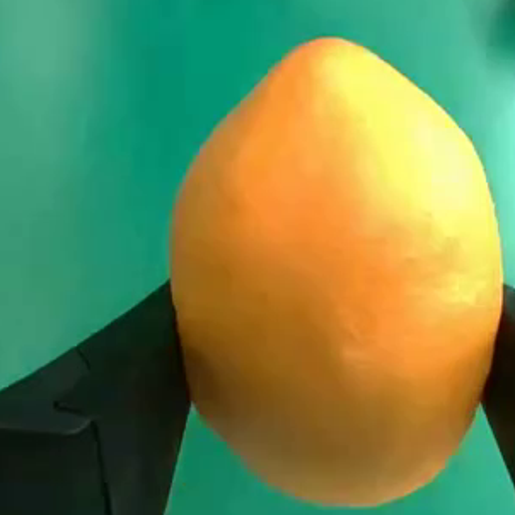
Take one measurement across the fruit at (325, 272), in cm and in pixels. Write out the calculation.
Real size ~ 5.0 cm
Endpoints: (171, 272), (500, 272)
Size in the image = 500 - 171 = 329 px
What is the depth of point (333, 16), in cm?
31.3
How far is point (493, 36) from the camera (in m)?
0.358
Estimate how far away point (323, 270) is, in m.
0.072
